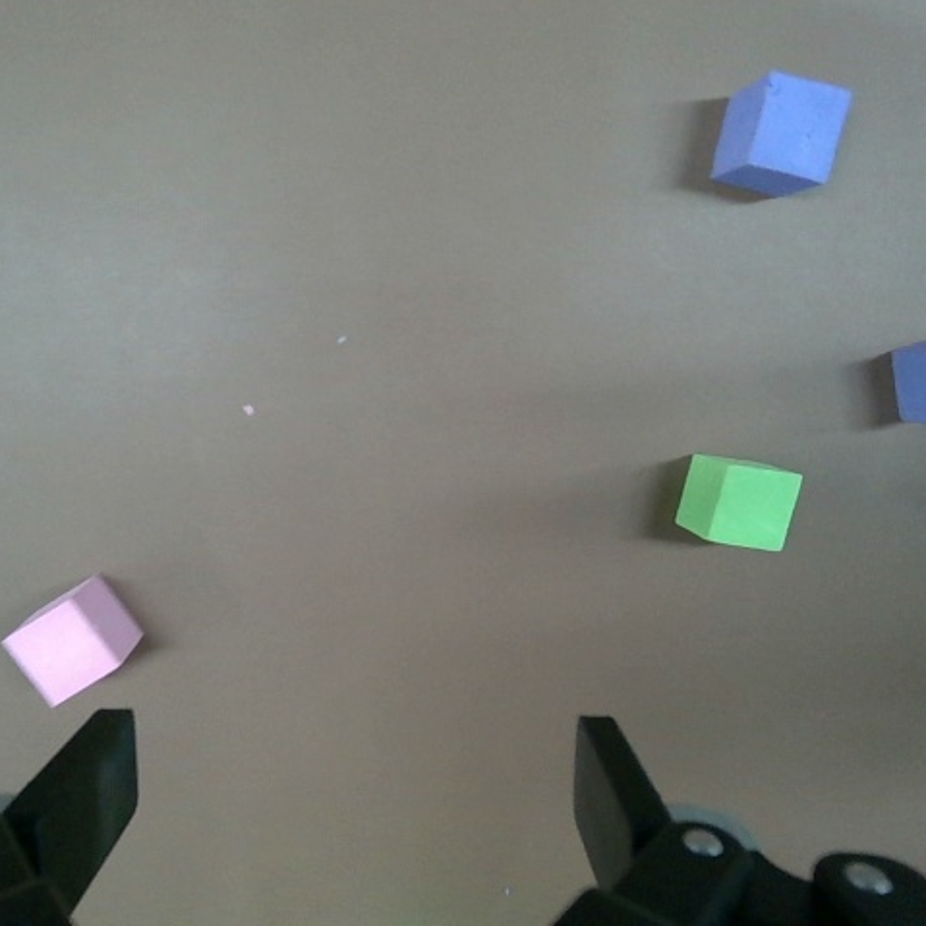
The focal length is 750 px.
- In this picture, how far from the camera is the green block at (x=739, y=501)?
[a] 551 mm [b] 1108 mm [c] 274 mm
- [a]
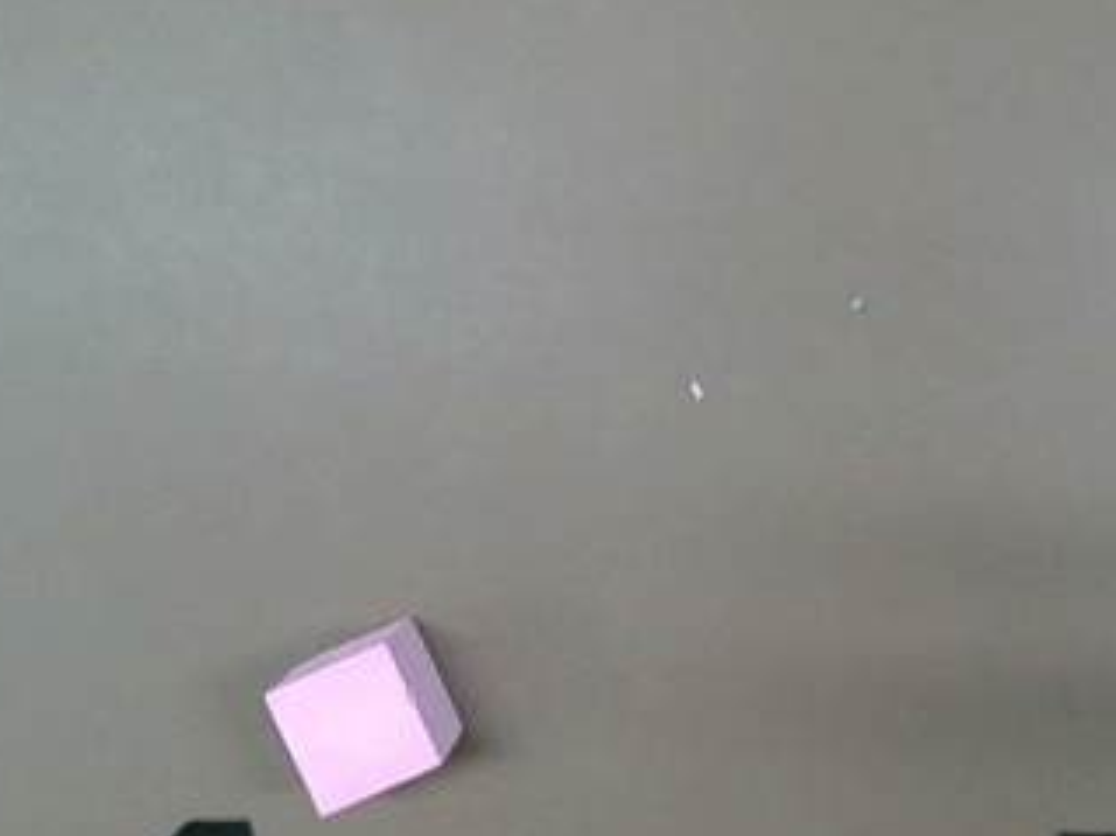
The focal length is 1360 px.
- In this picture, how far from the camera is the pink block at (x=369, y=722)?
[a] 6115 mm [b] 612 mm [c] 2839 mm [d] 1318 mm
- [b]
